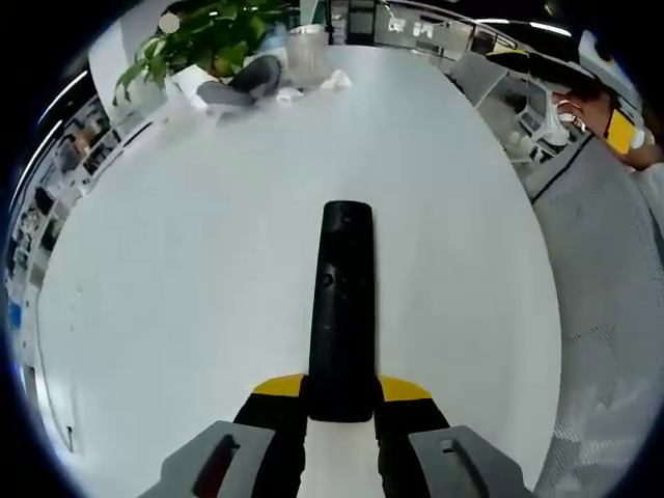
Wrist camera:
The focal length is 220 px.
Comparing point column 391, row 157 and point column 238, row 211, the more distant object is point column 391, row 157.
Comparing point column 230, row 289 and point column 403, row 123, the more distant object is point column 403, row 123.
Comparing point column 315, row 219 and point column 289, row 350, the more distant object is point column 315, row 219.
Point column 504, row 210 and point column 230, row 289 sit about 272 mm from each other.
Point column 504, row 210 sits 185 mm from the camera.
